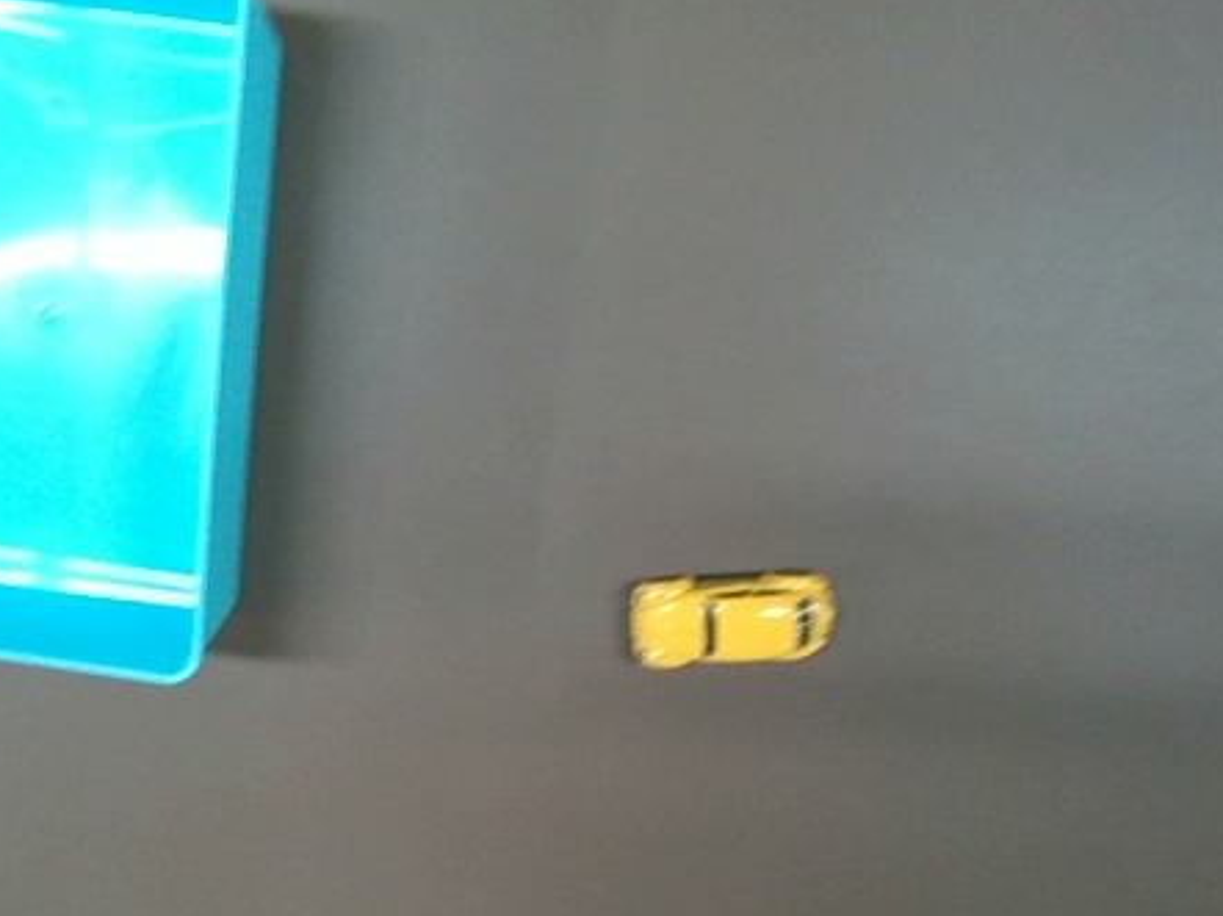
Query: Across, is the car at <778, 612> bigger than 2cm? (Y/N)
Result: Y
